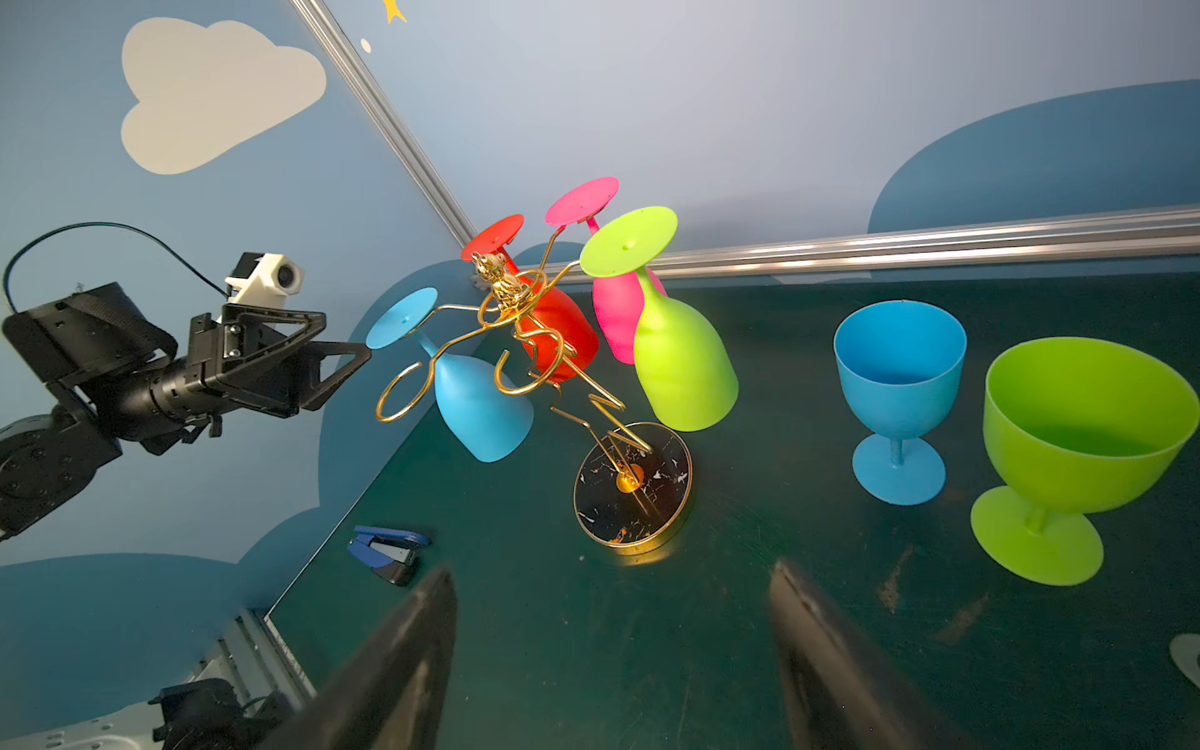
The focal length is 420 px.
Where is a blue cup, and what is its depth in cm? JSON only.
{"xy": [902, 342], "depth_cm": 35.3}
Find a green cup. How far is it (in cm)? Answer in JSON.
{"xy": [1089, 412], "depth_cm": 27.6}
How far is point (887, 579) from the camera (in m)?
0.358
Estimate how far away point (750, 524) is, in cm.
43.8
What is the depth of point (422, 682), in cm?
8.2
